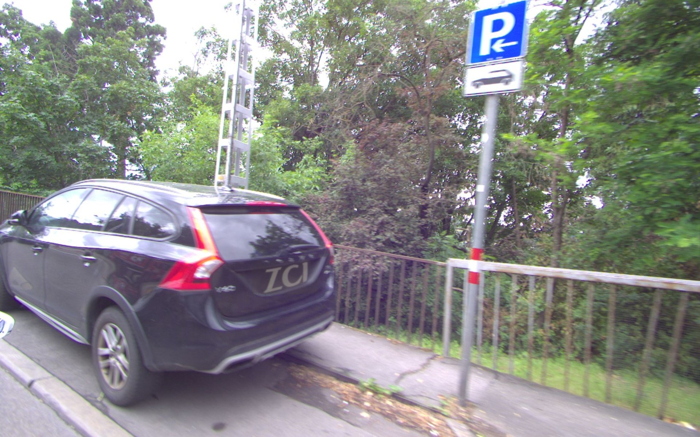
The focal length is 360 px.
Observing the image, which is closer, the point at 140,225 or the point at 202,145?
the point at 140,225

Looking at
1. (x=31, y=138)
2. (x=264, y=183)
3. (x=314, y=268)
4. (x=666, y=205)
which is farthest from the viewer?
(x=31, y=138)

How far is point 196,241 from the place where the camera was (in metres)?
2.33

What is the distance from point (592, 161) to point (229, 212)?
5567mm

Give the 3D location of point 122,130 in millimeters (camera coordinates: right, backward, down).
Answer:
(-8908, -13976, -3652)

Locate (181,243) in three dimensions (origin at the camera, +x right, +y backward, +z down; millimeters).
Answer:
(-1130, -2381, 99)

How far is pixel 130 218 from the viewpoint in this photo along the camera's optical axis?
2.77 m

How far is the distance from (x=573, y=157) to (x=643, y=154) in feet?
3.04

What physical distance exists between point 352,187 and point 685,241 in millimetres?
5144

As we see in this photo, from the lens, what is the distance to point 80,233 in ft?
9.34

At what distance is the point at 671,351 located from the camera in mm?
5914

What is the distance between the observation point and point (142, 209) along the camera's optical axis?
268cm

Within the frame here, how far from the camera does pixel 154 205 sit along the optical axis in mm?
2615

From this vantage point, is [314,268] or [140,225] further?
[314,268]

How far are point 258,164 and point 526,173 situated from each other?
10.8m

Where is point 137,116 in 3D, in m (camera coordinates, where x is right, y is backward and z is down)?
(-9.26, -15.55, -4.64)

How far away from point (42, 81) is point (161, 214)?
15150mm

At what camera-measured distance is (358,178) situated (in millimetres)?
8035

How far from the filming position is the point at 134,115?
50.5ft

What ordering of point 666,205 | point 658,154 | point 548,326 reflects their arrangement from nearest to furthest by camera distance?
point 666,205
point 658,154
point 548,326

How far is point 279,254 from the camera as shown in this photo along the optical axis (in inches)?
105

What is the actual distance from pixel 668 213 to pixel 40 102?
60.7ft
